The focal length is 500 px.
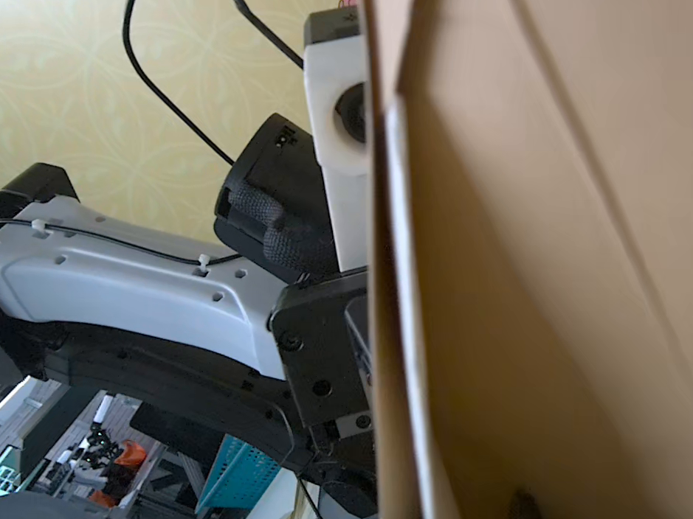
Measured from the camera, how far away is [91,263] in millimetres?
320

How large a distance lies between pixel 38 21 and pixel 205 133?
0.608ft

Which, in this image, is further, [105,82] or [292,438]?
[105,82]

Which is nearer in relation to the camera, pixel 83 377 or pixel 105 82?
pixel 83 377

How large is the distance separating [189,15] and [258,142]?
17.33 inches

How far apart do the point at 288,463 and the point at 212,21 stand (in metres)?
0.447

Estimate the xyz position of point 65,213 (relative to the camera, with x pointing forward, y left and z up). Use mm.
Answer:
(324, 149, 25)

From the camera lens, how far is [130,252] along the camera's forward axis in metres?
0.318

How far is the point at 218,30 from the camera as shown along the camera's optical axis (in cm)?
60.3

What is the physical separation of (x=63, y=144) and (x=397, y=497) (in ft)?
2.319

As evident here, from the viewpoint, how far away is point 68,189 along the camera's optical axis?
1.084ft

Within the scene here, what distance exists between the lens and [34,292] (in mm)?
338

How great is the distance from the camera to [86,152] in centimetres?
68.9

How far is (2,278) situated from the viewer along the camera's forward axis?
1.105ft

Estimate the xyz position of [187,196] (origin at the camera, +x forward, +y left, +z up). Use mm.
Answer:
(707, 191, 77)

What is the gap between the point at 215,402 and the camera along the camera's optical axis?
398mm

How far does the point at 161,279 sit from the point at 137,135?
1.345 feet

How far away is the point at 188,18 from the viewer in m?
0.600

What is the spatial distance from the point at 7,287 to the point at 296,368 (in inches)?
9.19

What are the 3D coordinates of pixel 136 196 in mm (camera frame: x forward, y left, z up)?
(714, 251, 76)
